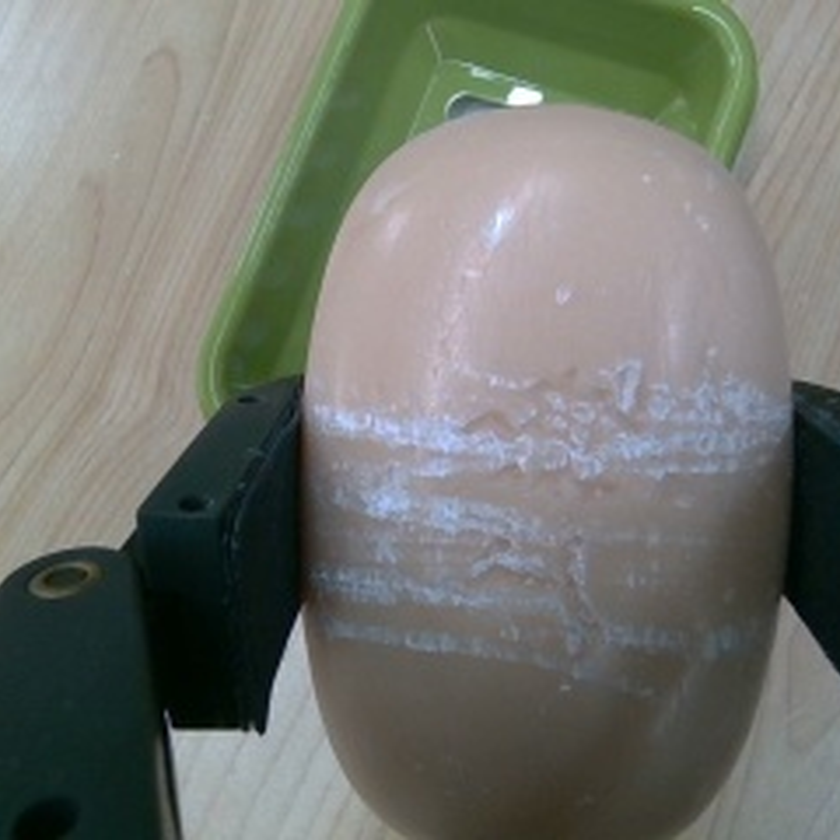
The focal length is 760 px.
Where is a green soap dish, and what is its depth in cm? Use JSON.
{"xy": [428, 61], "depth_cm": 18.7}
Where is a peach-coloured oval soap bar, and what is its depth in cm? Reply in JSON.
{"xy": [547, 414], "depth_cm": 7.3}
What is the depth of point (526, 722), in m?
0.075
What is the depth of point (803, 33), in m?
0.194
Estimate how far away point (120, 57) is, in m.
0.214
